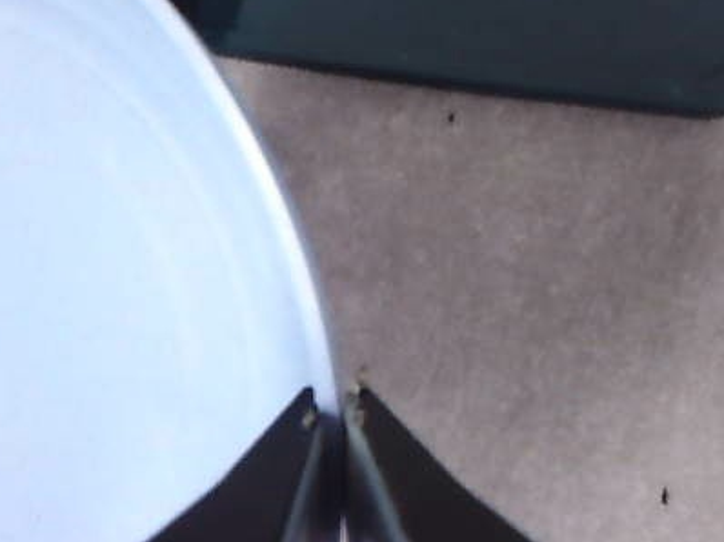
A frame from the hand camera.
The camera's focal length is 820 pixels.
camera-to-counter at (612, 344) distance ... 0.31m
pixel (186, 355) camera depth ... 0.16m
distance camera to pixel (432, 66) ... 0.34m
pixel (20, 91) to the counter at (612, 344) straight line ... 0.23m
